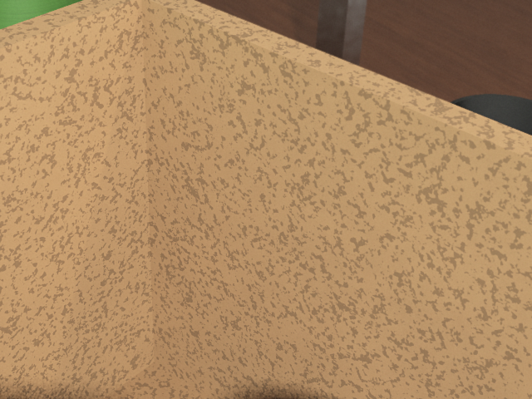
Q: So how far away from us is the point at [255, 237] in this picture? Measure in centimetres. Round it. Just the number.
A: 40
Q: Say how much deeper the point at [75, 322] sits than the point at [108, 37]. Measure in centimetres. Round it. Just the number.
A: 6
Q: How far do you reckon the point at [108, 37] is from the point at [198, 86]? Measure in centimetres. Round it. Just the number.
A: 4
